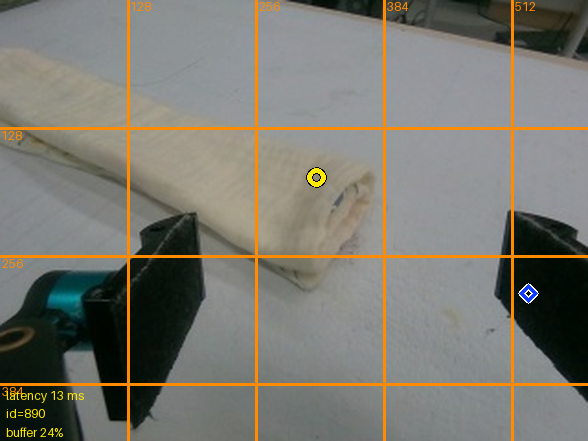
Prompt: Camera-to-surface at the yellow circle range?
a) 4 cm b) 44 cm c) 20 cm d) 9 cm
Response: c

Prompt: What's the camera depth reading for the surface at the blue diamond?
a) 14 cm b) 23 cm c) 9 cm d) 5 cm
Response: c

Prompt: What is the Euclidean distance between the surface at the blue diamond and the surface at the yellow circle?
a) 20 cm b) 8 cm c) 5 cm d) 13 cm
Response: d

